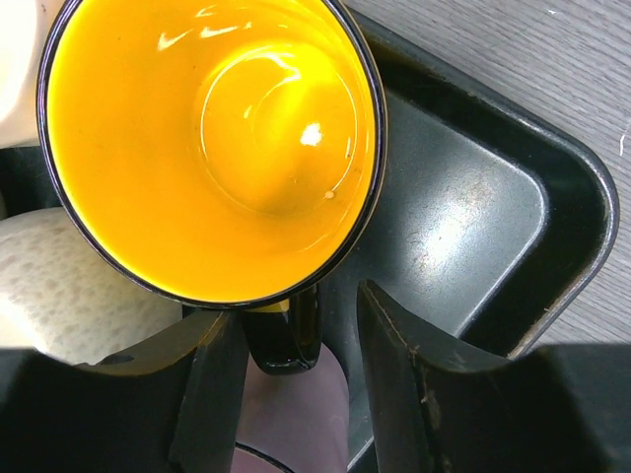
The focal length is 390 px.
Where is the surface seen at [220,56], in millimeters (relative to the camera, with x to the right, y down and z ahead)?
(-30, -62, 130)

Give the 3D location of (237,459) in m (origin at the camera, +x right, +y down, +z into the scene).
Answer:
(-0.022, 0.065, 0.115)

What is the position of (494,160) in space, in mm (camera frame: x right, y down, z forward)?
(77, -34, 162)

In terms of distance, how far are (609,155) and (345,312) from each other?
13.2 centimetres

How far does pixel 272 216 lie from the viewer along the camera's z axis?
0.14 metres

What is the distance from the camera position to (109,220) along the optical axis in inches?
4.37

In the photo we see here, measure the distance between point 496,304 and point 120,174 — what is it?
0.16 meters

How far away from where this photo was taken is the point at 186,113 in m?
0.14

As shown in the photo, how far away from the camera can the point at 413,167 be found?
0.17 meters

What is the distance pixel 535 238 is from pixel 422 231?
48 millimetres

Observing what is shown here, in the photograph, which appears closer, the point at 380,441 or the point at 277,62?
the point at 380,441

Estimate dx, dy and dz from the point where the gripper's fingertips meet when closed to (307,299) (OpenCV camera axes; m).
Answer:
(0.001, 0.001, -0.022)

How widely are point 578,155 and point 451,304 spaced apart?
0.271 ft

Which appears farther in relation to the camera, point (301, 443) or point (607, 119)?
point (607, 119)

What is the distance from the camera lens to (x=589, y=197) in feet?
0.47

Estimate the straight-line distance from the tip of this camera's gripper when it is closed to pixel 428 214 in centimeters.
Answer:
6.7

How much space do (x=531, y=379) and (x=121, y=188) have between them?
0.12 meters

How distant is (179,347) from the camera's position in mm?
82

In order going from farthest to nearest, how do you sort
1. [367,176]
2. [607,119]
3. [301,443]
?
[607,119]
[301,443]
[367,176]

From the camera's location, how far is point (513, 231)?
16.9cm

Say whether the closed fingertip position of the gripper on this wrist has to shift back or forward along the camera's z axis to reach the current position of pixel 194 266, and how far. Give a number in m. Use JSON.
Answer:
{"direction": "back", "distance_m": 0.033}

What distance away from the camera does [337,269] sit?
0.19 meters

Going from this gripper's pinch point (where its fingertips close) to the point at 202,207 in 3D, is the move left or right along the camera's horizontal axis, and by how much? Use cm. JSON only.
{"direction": "left", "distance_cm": 3.6}

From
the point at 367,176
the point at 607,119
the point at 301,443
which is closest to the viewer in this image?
the point at 367,176

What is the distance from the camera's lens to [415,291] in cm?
18.5

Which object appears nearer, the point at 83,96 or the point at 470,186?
the point at 83,96
